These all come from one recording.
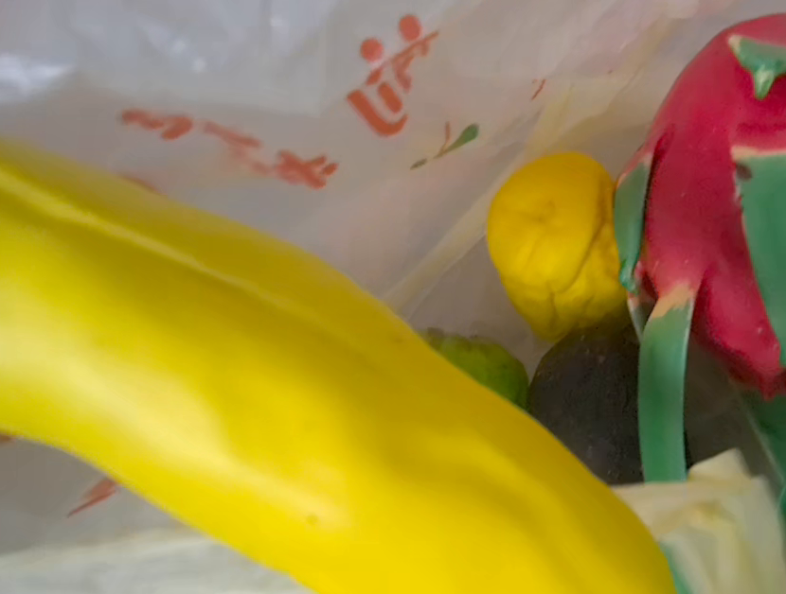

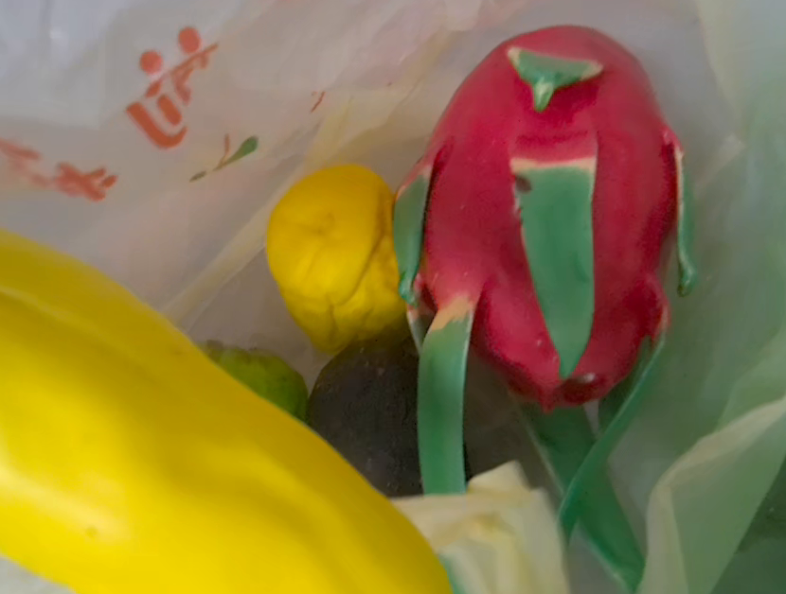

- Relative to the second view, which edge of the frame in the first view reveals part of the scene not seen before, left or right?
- Left.
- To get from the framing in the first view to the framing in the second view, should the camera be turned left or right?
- Right.
